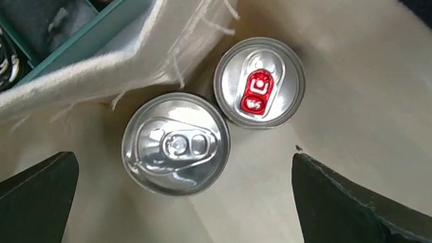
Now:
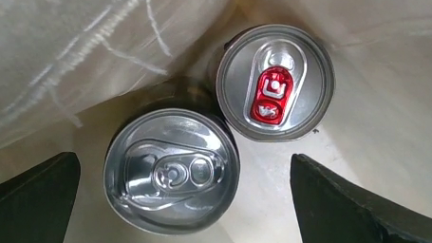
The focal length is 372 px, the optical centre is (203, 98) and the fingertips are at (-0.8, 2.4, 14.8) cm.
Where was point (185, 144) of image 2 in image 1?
[188, 122]
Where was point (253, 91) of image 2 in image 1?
[243, 88]
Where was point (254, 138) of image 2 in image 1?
[243, 126]
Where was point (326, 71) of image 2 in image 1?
[299, 75]
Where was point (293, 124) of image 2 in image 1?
[274, 116]
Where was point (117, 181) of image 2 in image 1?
[132, 149]
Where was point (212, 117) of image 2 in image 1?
[210, 103]
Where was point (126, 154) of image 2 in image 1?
[141, 127]
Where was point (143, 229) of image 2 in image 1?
[150, 190]
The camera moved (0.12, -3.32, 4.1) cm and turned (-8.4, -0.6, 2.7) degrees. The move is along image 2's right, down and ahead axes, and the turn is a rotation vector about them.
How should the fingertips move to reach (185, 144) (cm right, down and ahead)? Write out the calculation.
Same point in image 1: (188, 122)
Lens distortion: small
Corrected for the turn = (188, 122) rotated by (8.4, 0.6, -2.7) degrees = (192, 68)
Shift in y = 68 - 144 = -76 px
Pixels from centre = 68 - 98 = -30 px
Depth = (focal length × move down - pixels from centre × move ahead) / shift = (372 × (-3.32) - (-30) × 4.1) / (-76) = (-1235.04 - (-123)) / (-76) = -1112.04 / (-76) = 14.6 cm
Right of the camera = (x - centre x) × depth / focal length = (185 - 203) × 14.6 / 372 = -0.7 cm
Down from the camera = (y - centre y) × depth / focal length = (144 - 98) × 14.6 / 372 = 1.8 cm
Offset = (right, down, depth) - fingertips = (-0.7, 1.8, 14.6) - (-0.8, 2.4, 14.8) = (0.1, -0.6, -0.2) cm
Would closing now pinch that exact spot? yes
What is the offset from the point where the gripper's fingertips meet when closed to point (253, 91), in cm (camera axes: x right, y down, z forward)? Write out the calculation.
Same point in image 1: (243, 88)
Lens distortion: small
Corrected for the turn = (243, 88) rotated by (8.4, 0.6, -2.7) degrees = (246, 31)
Shift in y = 31 - 91 = -60 px
Pixels from centre = 31 - 98 = -67 px
Depth = (focal length × move down - pixels from centre × move ahead) / shift = (372 × (-3.32) - (-67) × 4.1) / (-60) = (-1235.04 - (-274.7)) / (-60) = -960.34 / (-60) = 16.0 cm
Right of the camera = (x - centre x) × depth / focal length = (253 - 203) × 16.0 / 372 = 2.2 cm
Down from the camera = (y - centre y) × depth / focal length = (91 - 98) × 16.0 / 372 = -0.3 cm
Offset = (right, down, depth) - fingertips = (2.2, -0.3, 16.0) - (-0.8, 2.4, 14.8) = (3.0, -2.7, 1.2) cm
Would closing now pinch that exact spot? no
